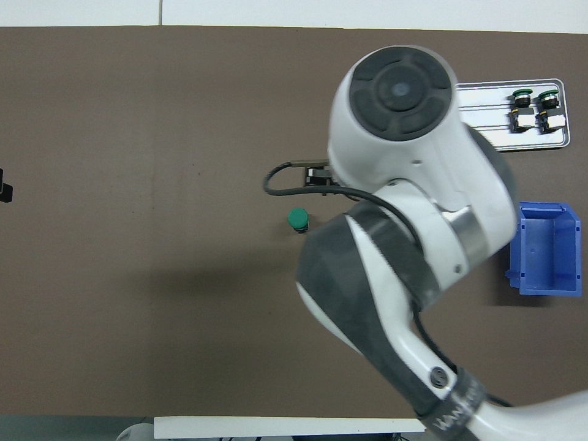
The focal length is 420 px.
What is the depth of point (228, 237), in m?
0.848
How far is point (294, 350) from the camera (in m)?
0.832
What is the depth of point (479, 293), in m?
0.842
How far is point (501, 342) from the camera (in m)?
0.837
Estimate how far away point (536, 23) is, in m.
0.889
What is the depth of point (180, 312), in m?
0.838
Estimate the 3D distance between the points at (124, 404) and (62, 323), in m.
0.202
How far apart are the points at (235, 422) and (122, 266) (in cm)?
38.1
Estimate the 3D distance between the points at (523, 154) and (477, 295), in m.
0.306
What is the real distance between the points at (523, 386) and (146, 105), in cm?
94.9
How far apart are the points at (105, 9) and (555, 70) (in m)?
0.959
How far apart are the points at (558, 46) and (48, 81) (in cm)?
107.4
